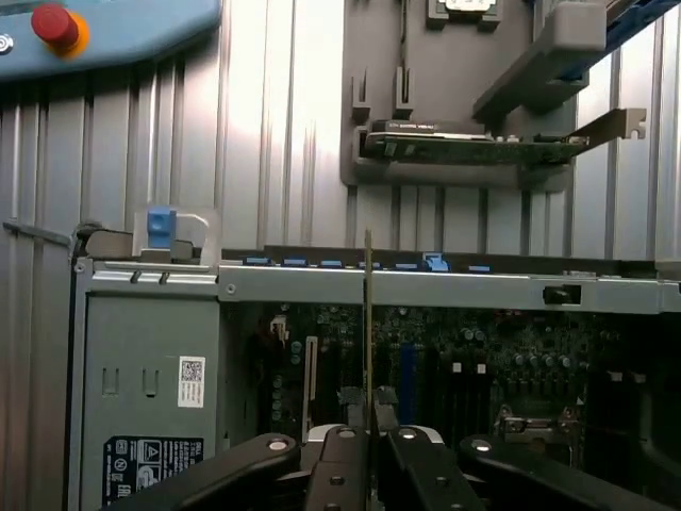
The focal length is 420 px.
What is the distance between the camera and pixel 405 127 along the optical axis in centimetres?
29.9

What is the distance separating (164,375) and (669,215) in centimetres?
44.2

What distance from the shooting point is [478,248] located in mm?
378

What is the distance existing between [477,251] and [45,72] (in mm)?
392

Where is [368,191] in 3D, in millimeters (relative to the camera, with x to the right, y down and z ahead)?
(26, -62, 376)

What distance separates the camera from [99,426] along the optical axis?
0.209 meters

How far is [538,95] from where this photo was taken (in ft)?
1.159

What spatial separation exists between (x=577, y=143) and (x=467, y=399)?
0.724 ft

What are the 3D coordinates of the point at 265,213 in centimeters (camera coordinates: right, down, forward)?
(-6.5, -4.2, 37.2)

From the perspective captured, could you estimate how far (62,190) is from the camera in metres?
0.367

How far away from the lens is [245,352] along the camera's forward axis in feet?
0.924

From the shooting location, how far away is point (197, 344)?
0.211 metres

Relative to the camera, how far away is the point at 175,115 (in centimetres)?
37.1

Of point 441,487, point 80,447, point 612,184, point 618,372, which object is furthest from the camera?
point 612,184

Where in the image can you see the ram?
(368,319)

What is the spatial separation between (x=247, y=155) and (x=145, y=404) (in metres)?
0.232

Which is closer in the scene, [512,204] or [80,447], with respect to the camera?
[80,447]

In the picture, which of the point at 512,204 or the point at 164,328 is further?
the point at 512,204
